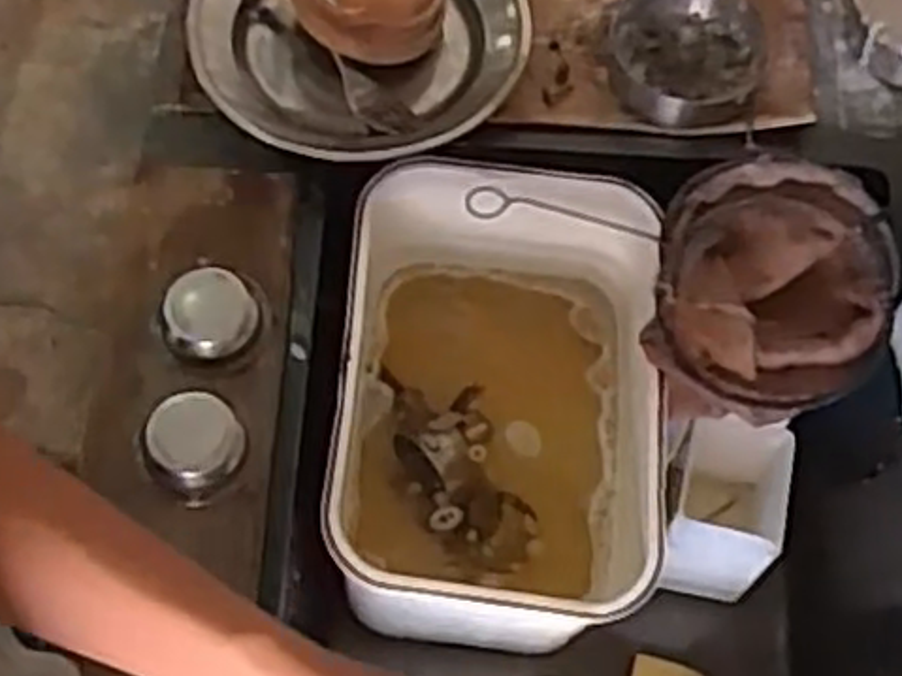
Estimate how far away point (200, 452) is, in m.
0.677
